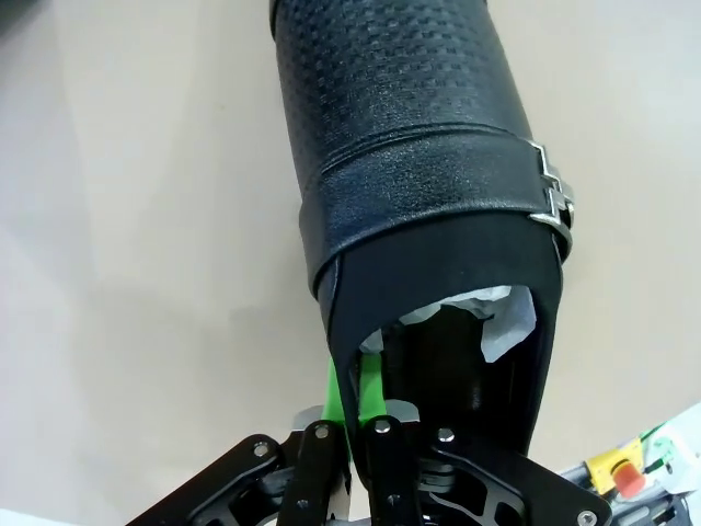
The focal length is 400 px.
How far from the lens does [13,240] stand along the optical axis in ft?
0.56

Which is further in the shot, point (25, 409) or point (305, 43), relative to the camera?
point (25, 409)

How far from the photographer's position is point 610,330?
0.687 feet

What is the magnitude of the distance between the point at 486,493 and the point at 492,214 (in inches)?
2.68

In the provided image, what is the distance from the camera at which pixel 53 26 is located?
0.13 m

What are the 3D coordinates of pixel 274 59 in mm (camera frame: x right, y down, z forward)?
(-34, -90, 152)

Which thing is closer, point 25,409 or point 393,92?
point 393,92

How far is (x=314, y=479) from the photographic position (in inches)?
3.30

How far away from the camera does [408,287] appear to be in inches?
3.49

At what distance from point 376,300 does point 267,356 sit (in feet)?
0.42

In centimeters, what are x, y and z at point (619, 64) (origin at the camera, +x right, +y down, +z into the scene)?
(13.9, -10.7, 15.4)

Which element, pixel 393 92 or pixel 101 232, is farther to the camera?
pixel 101 232

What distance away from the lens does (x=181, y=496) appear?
78mm

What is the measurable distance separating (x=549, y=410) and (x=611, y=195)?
142mm

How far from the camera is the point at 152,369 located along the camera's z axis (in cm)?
20.5

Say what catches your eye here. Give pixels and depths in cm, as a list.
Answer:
- shoe [405, 144]: 9.2 cm

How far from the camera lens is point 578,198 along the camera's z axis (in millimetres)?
179

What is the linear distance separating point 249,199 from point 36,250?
13.5cm
